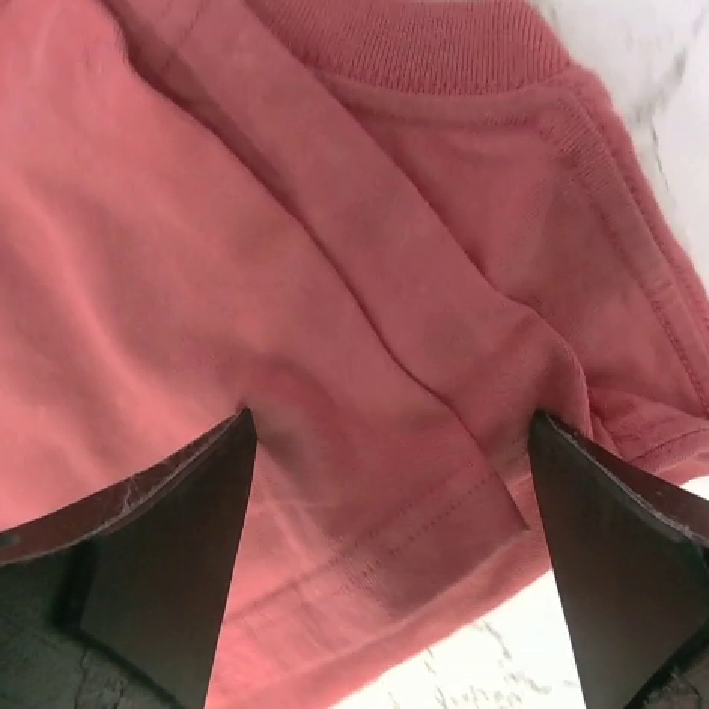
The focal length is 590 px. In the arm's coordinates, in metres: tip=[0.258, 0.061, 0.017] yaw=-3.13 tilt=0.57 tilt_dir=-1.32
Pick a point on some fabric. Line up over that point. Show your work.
Fabric: at (356, 213)
Spot straight below the gripper: (390, 431)
Error right in the picture ≈ -0.008 m
Error up in the picture ≈ 0.054 m
Picture right, in the arm's axes = (cos(yaw), sin(yaw)) = (cos(-3.13), sin(-3.13)) = (-1.000, -0.012)
Picture up, in the arm's axes = (-sin(yaw), cos(yaw)) = (0.012, -1.000)
Move = error right · picture right + error up · picture up = -0.008 · (-1.000, -0.012) + 0.054 · (0.012, -1.000) = (0.009, -0.054) m
New position = tip + move = (0.258, 0.061) + (0.009, -0.054) = (0.267, 0.007) m
Length of the move = √(0.009² + (-0.054)²) = 0.055 m
Already lined up (within 0.02 m)? 0.055 ≥ 0.02, so no
